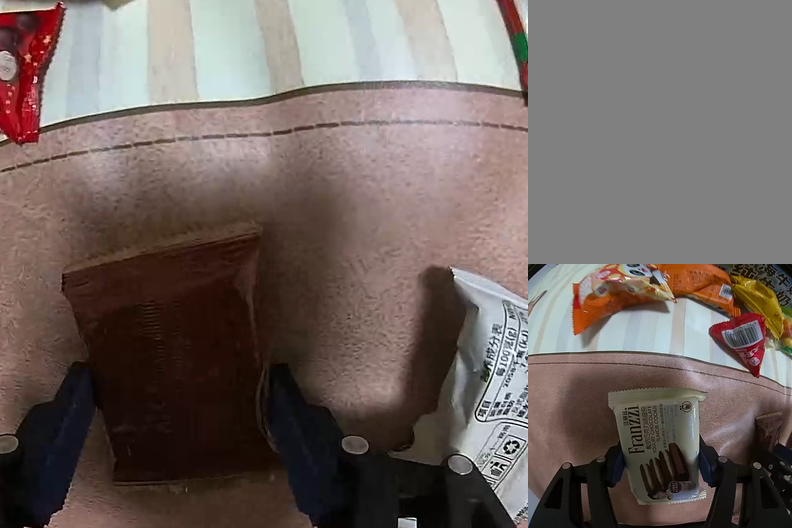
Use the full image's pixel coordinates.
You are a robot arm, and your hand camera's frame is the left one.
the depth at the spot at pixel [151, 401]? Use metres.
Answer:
approx. 0.107 metres
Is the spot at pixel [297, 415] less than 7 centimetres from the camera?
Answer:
no
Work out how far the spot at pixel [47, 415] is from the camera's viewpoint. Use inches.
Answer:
approx. 3.1 inches
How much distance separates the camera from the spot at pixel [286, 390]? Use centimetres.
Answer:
approx. 10.3 centimetres
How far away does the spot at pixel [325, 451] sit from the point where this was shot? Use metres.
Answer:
approx. 0.079 metres
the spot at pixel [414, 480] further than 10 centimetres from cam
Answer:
no
